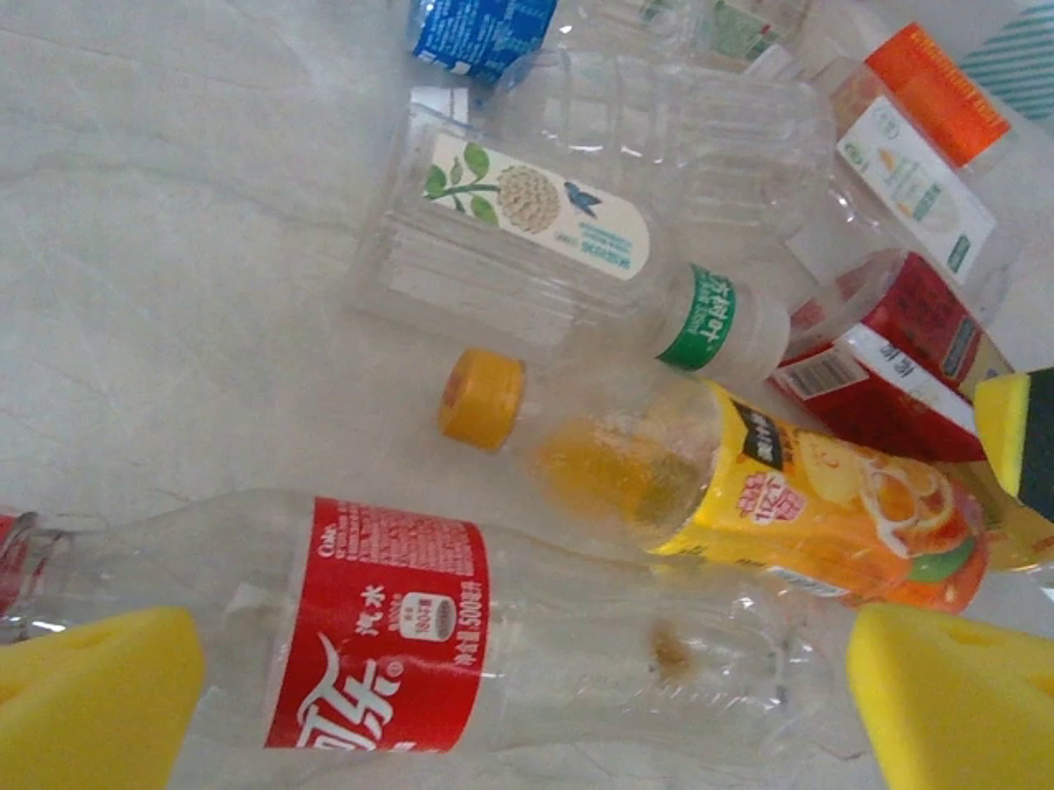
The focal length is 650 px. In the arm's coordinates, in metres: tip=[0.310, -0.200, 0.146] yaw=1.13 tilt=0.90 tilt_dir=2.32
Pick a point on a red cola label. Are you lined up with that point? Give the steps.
Red cola label: at (387, 626)
Where the gripper would land if lowered straight down: (403, 640)
Error right in the picture: about -0.004 m
Error up in the picture: about 0.004 m
Picture right, in the arm's axes = (cos(yaw), sin(yaw)) = (cos(1.13), sin(1.13)) = (0.427, 0.904)
Picture up, in the arm's axes = (-sin(yaw), cos(yaw)) = (-0.904, 0.427)
Move = error right * picture right + error up * picture up = -0.004 * (0.427, 0.904) + 0.004 * (-0.904, 0.427) = (-0.005, -0.002) m
New position = tip + move = (0.310, -0.200) + (-0.005, -0.002) = (0.305, -0.202) m
Distance to move = sqrt((-0.005)^2 + (-0.002)^2) = 0.005 m
Lined up (within 0.02 m)? 0.005 < 0.02, so yes
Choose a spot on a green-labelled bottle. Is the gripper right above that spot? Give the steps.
Green-labelled bottle: at (544, 214)
Where the gripper would land if lowered straight down: (403, 640)
Error right in the picture: about 0.037 m
Error up in the picture: about 0.126 m
Picture right, in the arm's axes = (cos(yaw), sin(yaw)) = (cos(1.13), sin(1.13)) = (0.427, 0.904)
Picture up, in the arm's axes = (-sin(yaw), cos(yaw)) = (-0.904, 0.427)
Move = error right * picture right + error up * picture up = 0.037 * (0.427, 0.904) + 0.126 * (-0.904, 0.427) = (-0.098, 0.087) m
New position = tip + move = (0.310, -0.200) + (-0.098, 0.087) = (0.212, -0.113) m
Distance to move = sqrt((-0.098)^2 + 0.087^2) = 0.131 m
Lined up (within 0.02 m)? 0.131 >= 0.02, so no
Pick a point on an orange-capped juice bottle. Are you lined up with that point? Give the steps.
Orange-capped juice bottle: at (741, 486)
Where the gripper would land if lowered straight down: (403, 640)
Error right in the picture: about 0.103 m
Error up in the picture: about 0.044 m
Picture right, in the arm's axes = (cos(yaw), sin(yaw)) = (cos(1.13), sin(1.13)) = (0.427, 0.904)
Picture up, in the arm's axes = (-sin(yaw), cos(yaw)) = (-0.904, 0.427)
Move = error right * picture right + error up * picture up = 0.103 * (0.427, 0.904) + 0.044 * (-0.904, 0.427) = (0.004, 0.112) m
New position = tip + move = (0.310, -0.200) + (0.004, 0.112) = (0.314, -0.088) m
Distance to move = sqrt(0.004^2 + 0.112^2) = 0.112 m
Lined up (within 0.02 m)? 0.112 >= 0.02, so no
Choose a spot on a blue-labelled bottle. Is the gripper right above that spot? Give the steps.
Blue-labelled bottle: at (478, 30)
Where the gripper would land if lowered straight down: (403, 640)
Error right in the picture: about 0.020 m
Error up in the picture: about 0.215 m
Picture right, in the arm's axes = (cos(yaw), sin(yaw)) = (cos(1.13), sin(1.13)) = (0.427, 0.904)
Picture up, in the arm's axes = (-sin(yaw), cos(yaw)) = (-0.904, 0.427)
Move = error right * picture right + error up * picture up = 0.020 * (0.427, 0.904) + 0.215 * (-0.904, 0.427) = (-0.186, 0.110) m
New position = tip + move = (0.310, -0.200) + (-0.186, 0.110) = (0.124, -0.090) m
Distance to move = sqrt((-0.186)^2 + 0.110^2) = 0.216 m
Lined up (within 0.02 m)? 0.216 >= 0.02, so no
